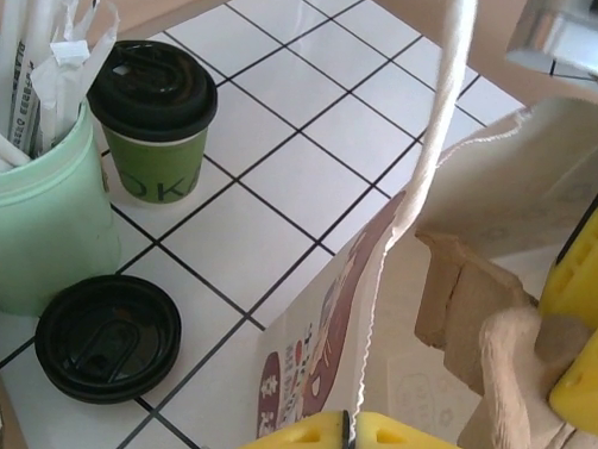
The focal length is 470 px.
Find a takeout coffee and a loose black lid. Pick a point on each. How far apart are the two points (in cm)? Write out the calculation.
Takeout coffee: at (152, 118), depth: about 31.3 cm
Loose black lid: at (108, 336), depth: about 32.9 cm
Difference across the image: about 15.3 cm
Depth difference = 32.9 - 31.3 = 1.6 cm
Distance = sqrt(difference across the image^2 + depth difference^2) = sqrt(15.3^2 + 1.6^2) = 15.4 cm
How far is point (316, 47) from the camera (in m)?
0.589
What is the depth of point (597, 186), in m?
0.172
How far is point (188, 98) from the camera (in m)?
0.325
